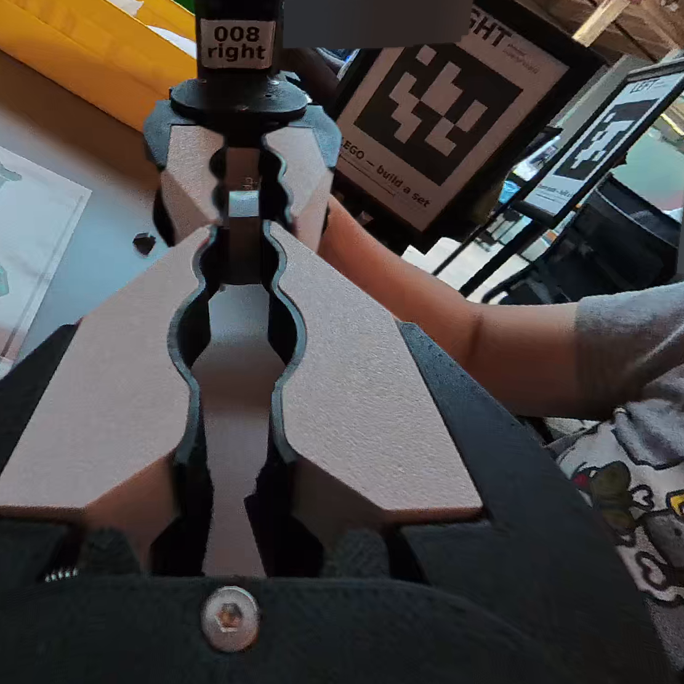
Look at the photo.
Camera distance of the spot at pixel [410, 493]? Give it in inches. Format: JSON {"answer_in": 3}
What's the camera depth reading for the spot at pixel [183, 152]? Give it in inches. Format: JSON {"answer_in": 8}
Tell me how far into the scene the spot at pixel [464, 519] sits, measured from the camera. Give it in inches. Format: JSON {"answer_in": 3}
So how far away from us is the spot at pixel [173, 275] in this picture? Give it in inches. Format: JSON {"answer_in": 4}
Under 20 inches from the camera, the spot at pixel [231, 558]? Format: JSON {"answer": true}
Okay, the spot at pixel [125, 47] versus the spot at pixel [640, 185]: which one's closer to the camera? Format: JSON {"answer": "spot at pixel [125, 47]"}
